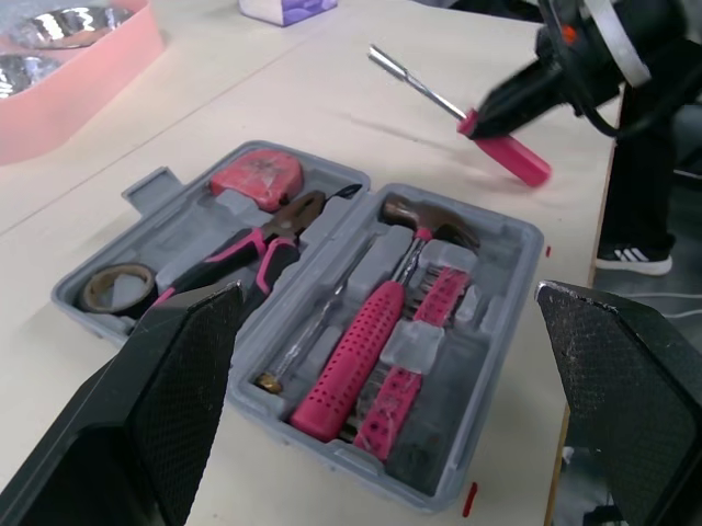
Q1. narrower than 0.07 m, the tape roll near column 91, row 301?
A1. yes

